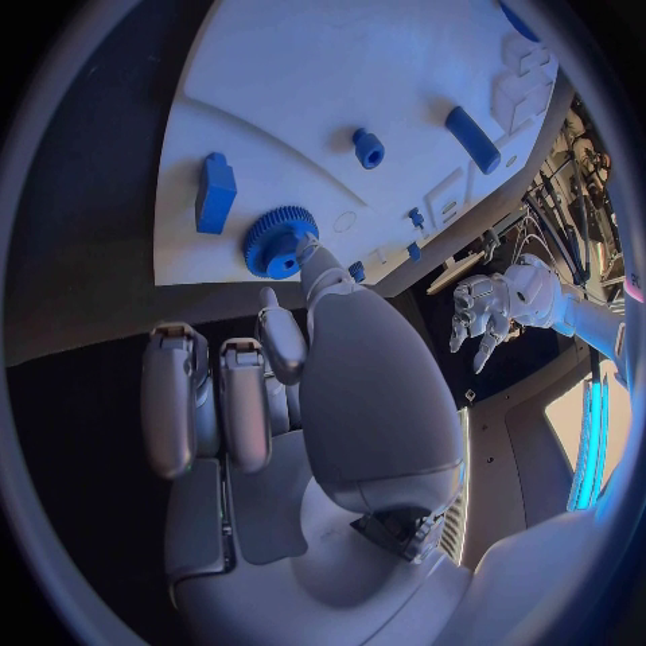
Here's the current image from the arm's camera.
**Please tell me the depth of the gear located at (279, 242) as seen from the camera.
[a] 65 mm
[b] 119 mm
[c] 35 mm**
b

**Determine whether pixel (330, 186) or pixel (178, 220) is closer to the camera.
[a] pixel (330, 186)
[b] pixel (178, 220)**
b

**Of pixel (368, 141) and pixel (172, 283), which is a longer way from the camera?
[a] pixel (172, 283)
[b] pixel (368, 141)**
a

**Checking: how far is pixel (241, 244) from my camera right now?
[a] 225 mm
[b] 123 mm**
b

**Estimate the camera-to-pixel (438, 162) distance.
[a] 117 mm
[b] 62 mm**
a

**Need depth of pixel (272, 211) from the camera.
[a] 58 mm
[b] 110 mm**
b

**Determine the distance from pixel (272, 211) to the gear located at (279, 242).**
18 mm

